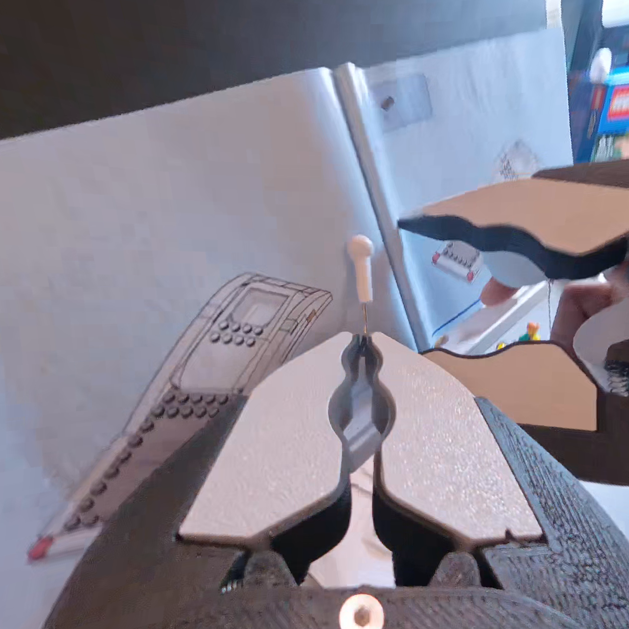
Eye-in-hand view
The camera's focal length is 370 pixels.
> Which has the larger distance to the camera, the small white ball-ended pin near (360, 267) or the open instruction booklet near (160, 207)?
small white ball-ended pin
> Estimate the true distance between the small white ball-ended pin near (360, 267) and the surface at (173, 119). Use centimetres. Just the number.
7.4
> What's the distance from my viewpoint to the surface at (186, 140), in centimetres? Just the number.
12.7
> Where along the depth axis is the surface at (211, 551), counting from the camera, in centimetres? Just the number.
6.0
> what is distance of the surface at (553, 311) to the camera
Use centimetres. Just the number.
44.4
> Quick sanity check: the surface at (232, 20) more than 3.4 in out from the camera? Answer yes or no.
yes
